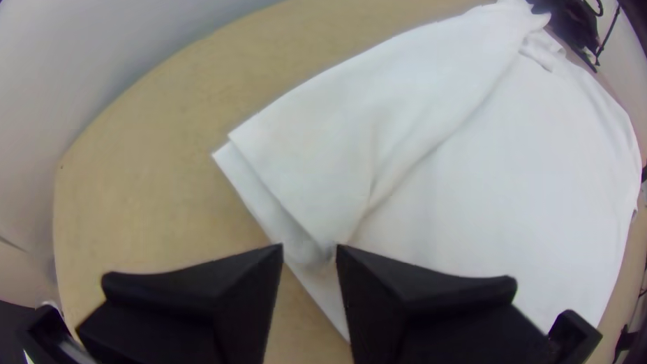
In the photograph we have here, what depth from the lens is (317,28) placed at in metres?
0.239

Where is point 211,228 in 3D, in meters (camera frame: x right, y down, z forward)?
(-0.079, 0.033, 0.156)

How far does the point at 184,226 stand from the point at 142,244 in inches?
1.91

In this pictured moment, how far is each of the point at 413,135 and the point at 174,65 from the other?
0.296 meters

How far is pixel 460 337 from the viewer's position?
3.7 cm

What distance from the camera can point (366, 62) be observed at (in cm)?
18.8

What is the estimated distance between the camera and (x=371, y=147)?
15.2cm

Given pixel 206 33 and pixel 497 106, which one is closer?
pixel 497 106

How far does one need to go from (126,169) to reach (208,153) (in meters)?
0.106

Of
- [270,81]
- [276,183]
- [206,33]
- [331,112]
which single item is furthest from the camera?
[206,33]

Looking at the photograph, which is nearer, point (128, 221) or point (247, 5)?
point (128, 221)

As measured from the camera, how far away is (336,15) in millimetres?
251

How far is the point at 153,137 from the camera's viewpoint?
196mm

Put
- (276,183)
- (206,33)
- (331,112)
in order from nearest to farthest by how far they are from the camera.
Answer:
(276,183)
(331,112)
(206,33)

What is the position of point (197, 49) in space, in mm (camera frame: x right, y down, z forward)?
(-162, -177, 251)

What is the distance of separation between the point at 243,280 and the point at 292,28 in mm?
280

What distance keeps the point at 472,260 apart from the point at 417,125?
10.3 centimetres

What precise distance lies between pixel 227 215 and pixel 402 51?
205mm

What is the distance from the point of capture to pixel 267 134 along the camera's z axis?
6.06 inches

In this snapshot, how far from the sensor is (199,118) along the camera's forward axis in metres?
0.198

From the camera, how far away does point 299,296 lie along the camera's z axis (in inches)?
5.31

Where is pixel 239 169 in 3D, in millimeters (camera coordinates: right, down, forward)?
(-54, -8, 149)

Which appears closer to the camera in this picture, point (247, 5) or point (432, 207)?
point (432, 207)
